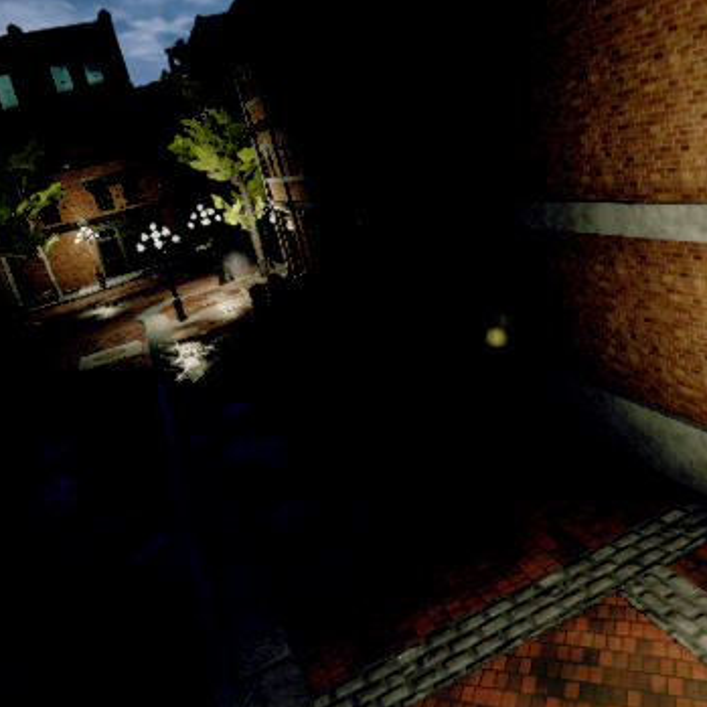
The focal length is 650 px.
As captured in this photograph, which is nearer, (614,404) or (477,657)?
(477,657)

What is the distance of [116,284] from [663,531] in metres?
36.9

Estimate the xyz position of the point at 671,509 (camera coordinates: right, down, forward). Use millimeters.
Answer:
(3721, 1801, 7555)

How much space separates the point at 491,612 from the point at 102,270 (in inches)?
1563

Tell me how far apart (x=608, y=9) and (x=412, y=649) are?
22.8 ft

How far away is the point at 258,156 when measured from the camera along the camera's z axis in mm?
24346

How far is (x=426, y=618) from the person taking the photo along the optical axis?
7.03 m

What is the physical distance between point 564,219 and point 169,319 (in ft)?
64.9

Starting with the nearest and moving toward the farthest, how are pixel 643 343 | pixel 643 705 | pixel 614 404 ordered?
1. pixel 643 705
2. pixel 643 343
3. pixel 614 404

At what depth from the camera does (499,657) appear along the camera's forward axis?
6.32 m

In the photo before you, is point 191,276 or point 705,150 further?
point 191,276

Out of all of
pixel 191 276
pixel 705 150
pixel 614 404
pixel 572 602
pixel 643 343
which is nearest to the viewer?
pixel 705 150

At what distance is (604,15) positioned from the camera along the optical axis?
6.62 meters

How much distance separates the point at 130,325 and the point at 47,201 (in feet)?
51.6

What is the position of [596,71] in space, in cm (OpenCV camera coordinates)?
(276, -321, 702)

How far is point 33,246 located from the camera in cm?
3659

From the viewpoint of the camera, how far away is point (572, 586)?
22.5ft

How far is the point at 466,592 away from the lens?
7.24 metres

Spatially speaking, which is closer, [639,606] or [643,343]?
[639,606]

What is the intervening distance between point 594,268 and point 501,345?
3362 mm

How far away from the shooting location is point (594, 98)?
7.20 m

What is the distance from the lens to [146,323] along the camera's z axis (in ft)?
84.0

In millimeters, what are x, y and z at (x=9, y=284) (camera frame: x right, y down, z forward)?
(-20562, -4265, 39664)
